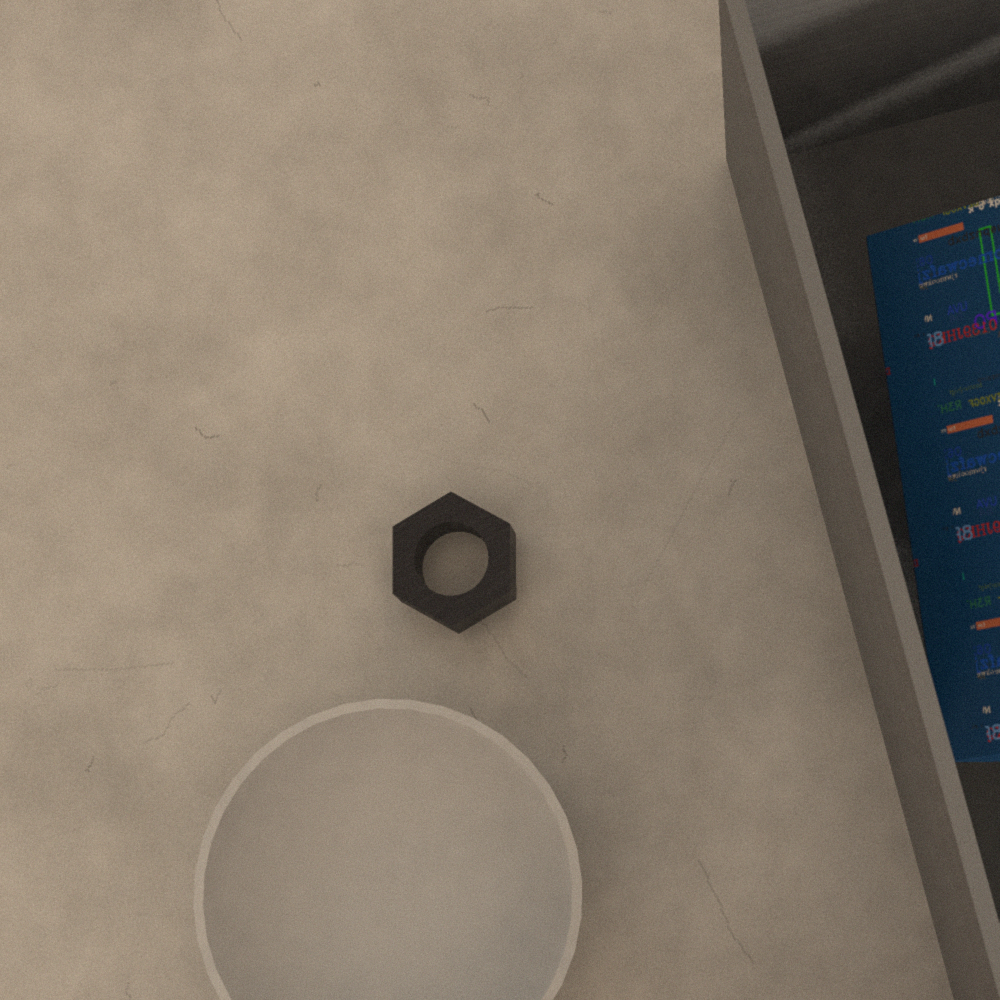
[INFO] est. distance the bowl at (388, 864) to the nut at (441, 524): 4.4 inches
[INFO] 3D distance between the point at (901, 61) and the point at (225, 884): 13.1 inches
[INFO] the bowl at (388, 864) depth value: 32.4 inches
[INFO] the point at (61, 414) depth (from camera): 34.0 inches
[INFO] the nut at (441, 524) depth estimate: 32.5 inches
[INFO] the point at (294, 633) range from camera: 33.2 inches
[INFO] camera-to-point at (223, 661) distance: 33.2 inches
